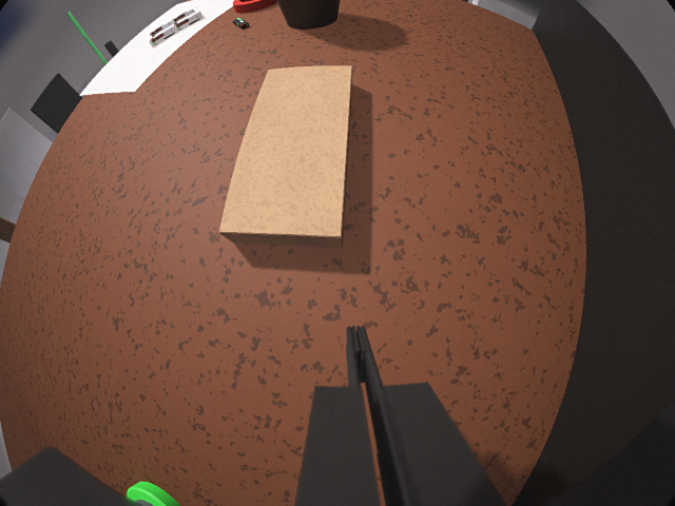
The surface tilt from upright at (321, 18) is 10 degrees.
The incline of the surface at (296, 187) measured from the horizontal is 0 degrees.
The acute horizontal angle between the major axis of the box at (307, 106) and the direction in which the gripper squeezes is 87 degrees.
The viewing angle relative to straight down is 15 degrees.
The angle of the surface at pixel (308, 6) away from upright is 10 degrees.
